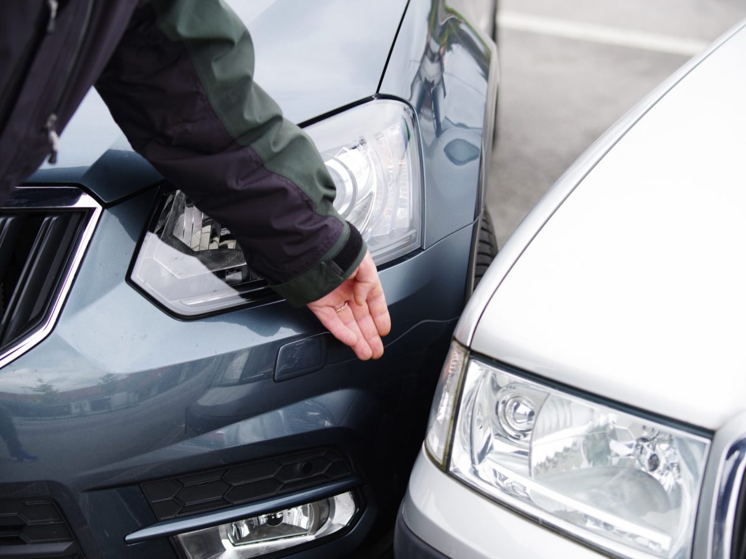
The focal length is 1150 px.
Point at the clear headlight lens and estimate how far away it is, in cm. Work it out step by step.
Pixel: (362, 200)
Opposite edges: (138, 286), (418, 151)
Size in pixels = √((418 - 138)² + (286 - 151)²) = 311 px
True size ≈ 43.4 cm
Depth = focal length × true size / size in pixels = 1150 × 43.4 / 311 = 160.5 cm
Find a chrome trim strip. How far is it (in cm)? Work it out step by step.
Pixel: (241, 510)
Opposite edges: (124, 540), (359, 484)
Size in pixels = √((359 - 124)² + (540 - 484)²) = 242 px
True size ≈ 33.0 cm
Depth = focal length × true size / size in pixels = 1150 × 33.0 / 242 = 156.8 cm
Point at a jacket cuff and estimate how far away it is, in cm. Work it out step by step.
Pixel: (325, 271)
Opposite edges: (288, 301), (362, 241)
Size in pixels = √((362 - 288)² + (301 - 241)²) = 95 px
True size ≈ 12.6 cm
Depth = focal length × true size / size in pixels = 1150 × 12.6 / 95 = 152.5 cm
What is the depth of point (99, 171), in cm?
156.9
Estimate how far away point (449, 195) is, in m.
1.67
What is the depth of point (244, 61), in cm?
143.3
